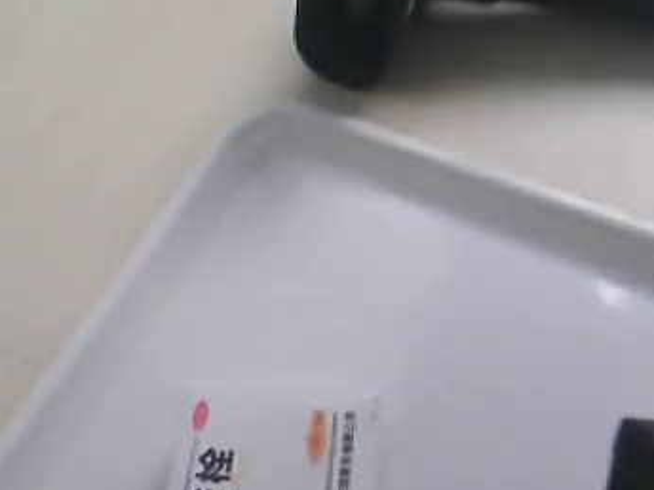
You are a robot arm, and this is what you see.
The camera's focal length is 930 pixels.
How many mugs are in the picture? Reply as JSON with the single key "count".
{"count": 0}
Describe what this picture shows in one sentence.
A small white package with printed Asian characters and reddish and orange ovals lies in a white tray on a pale surface, with a dark object partly visible at the top.
I'd like the distance from the camera to the white tray near (500, 333). Reply in plain English.
The distance from the camera to the white tray near (500, 333) comes out to 31.6 centimeters.
How far is the spot at (451, 143) from me, looking through this camera? Reply in plain English.
In this image, the depth of the spot at (451, 143) is roughly 36.1 centimeters.
Can you measure the white tray near (500, 333) to the spot at (29, 426)? Reply in plain English.
In the real scene, the white tray near (500, 333) and the spot at (29, 426) are separated by 15.9 centimeters, point to point.
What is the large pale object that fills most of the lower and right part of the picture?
A white tray
